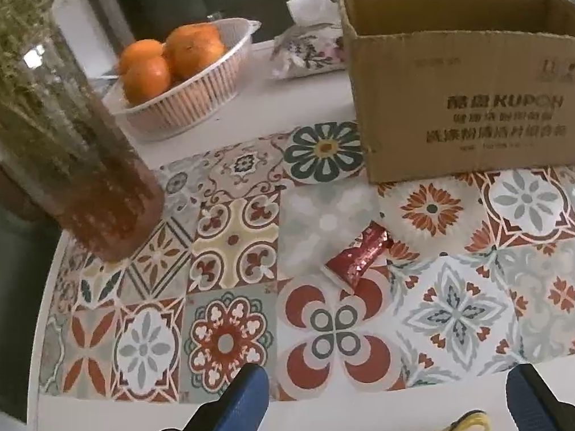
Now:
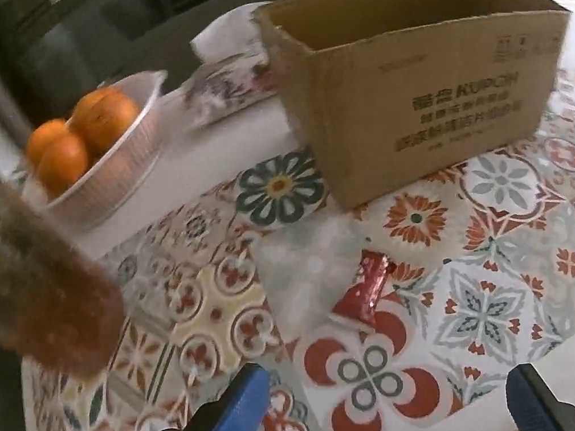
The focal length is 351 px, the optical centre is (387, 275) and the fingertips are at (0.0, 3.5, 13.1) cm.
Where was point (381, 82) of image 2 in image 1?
[415, 75]
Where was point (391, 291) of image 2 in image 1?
[383, 264]
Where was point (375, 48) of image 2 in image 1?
[413, 43]
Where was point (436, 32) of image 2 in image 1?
[476, 39]
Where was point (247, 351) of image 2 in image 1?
[246, 277]
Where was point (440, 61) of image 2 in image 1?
[477, 67]
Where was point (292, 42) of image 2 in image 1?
[347, 24]
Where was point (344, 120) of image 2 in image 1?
[378, 102]
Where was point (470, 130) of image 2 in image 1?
[507, 141]
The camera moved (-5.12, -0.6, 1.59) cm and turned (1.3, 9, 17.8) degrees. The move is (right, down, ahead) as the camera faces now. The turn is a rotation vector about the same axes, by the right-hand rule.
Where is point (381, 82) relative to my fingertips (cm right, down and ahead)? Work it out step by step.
In image 1: (415, 75)
Lens distortion: large, but it has little effect on this depth
Corrected for the turn = (415, 75) rotated by (-1.3, -9, -17.8) degrees = (299, 92)
Parallax in x = 299 − 381 = -82 px
Pixels from centre = 299 − 387 = -88 px
Depth = (focal length × move right − pixels from centre × move ahead) ÷ parallax = (351 × (-5.12) − (-88) × 1.59) ÷ (-82) = (-1797.12 − (-139.92)) ÷ (-82) = -1657.2 ÷ (-82) = 20.2 cm
Right of the camera ≈ -0.4 cm
Down from the camera ≈ -12.4 cm
Offset = (right, down, depth) − fingertips = (-0.4, -12.4, 20.2) − (0.0, 3.5, 13.1) = (-0.4, -15.9, 7.1) cm
Between the fingers? no
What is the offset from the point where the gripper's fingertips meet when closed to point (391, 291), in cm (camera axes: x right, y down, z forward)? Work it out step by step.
In image 1: (383, 264)
Lens distortion: small
Corrected for the turn = (383, 264) rotated by (-1.3, -9, -17.8) degrees = (326, 282)
Parallax in x = 326 − 391 = -65 px
Pixels from centre = 326 − 387 = -61 px
Depth = (focal length × move right − pixels from centre × move ahead) ÷ parallax = (351 × (-5.12) − (-61) × 1.59) ÷ (-65) = (-1797.12 − (-96.99)) ÷ (-65) = -1700.13 ÷ (-65) = 26.2 cm
Right of the camera = (x − centre x) × depth ÷ focal length = (391 − 387) × 26.2 ÷ 351 = 0.3 cm
Down from the camera = (y − centre y) × depth ÷ focal length = (291 − 275) × 26.2 ÷ 351 = 1.2 cm
Offset = (right, down, depth) − fingertips = (0.3, 1.2, 26.2) − (0.0, 3.5, 13.1) = (0.3, -2.3, 13.1) cm
Between the fingers? no
